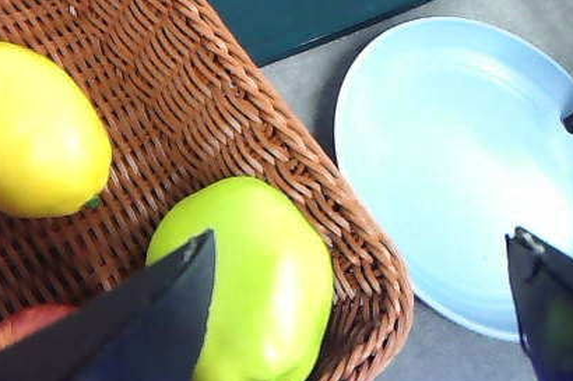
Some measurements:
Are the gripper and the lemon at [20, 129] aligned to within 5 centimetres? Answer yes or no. No
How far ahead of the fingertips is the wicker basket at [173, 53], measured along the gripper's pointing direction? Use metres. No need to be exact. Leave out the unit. 0.18
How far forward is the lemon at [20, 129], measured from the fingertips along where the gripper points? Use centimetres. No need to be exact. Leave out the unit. 10
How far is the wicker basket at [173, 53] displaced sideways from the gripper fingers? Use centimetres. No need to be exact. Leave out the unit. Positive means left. 9
